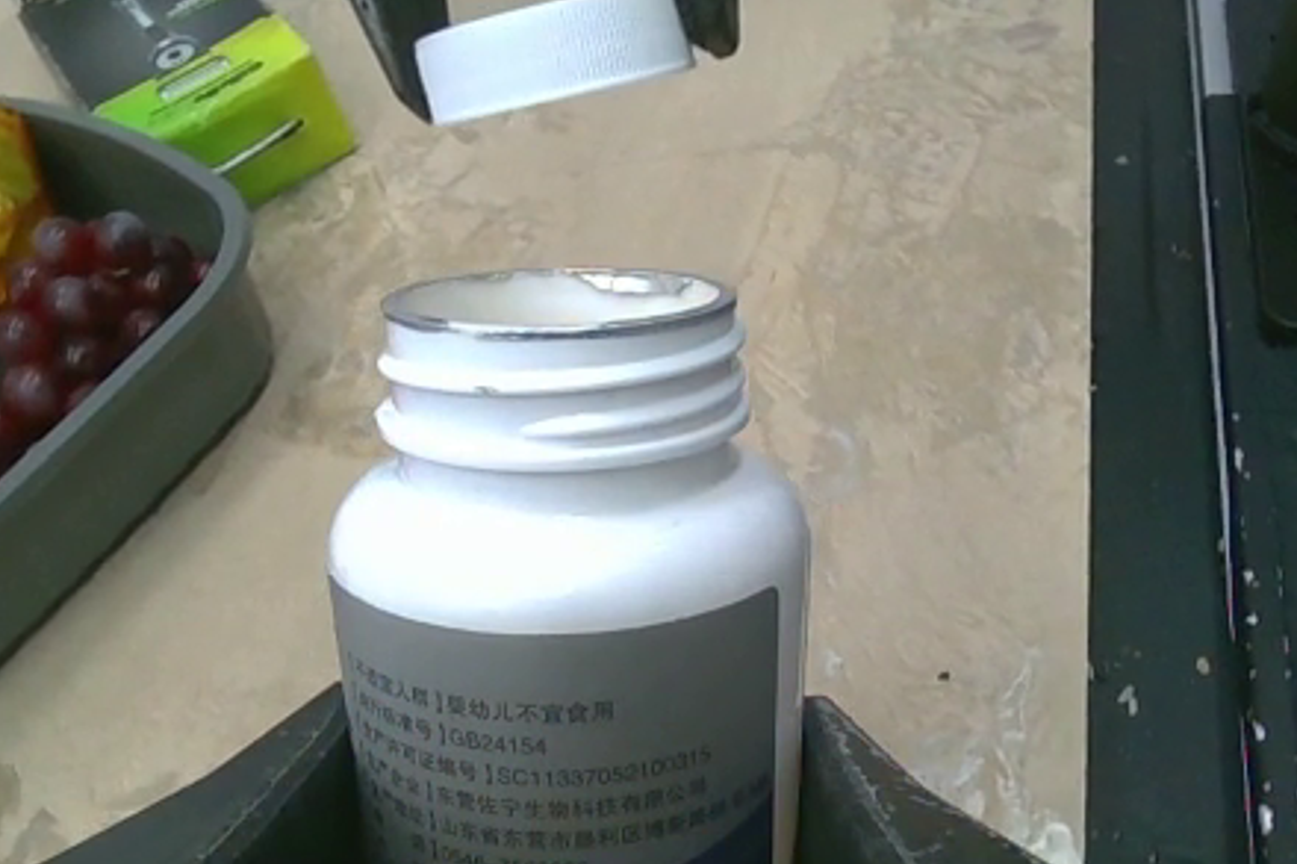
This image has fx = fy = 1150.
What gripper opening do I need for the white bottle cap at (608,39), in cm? Around 1.2cm, I'd say.
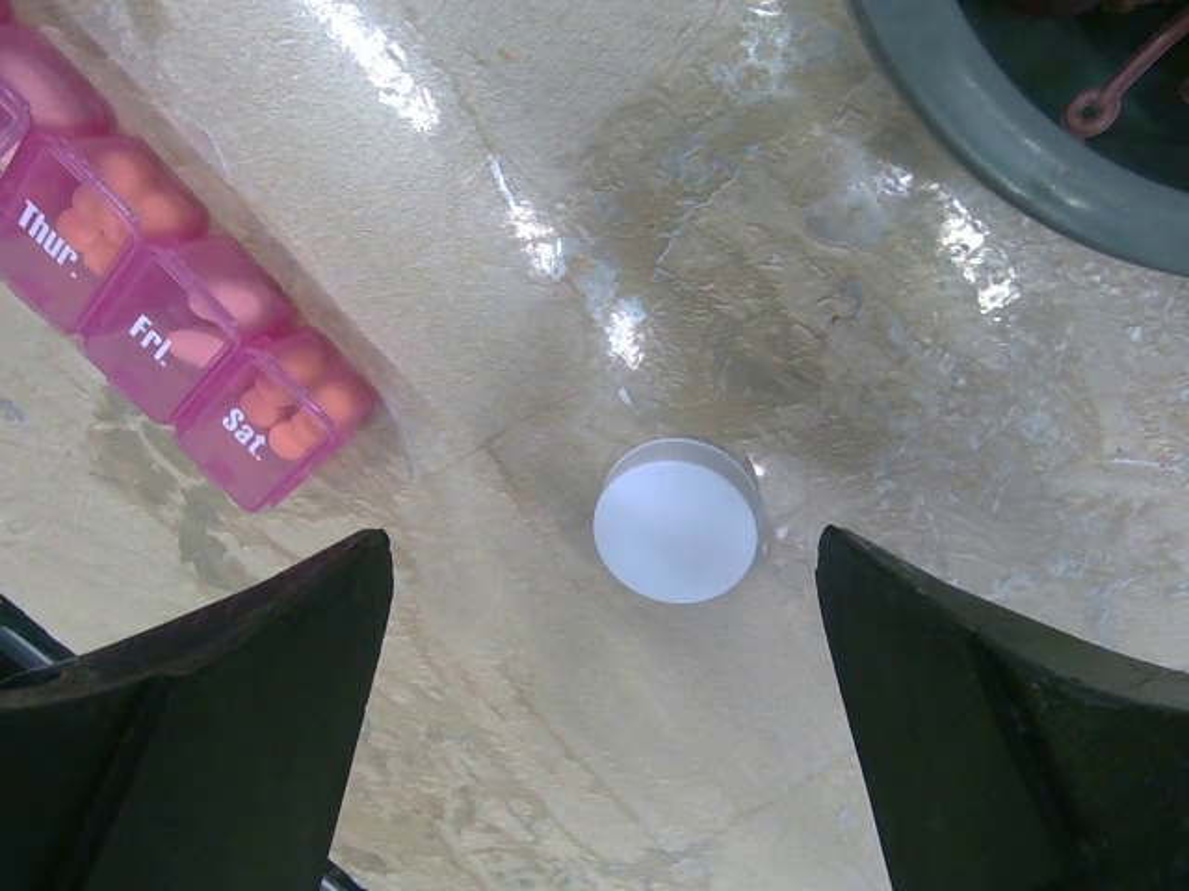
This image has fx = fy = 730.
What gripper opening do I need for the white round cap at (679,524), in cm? Around 3.8cm, I'd say.
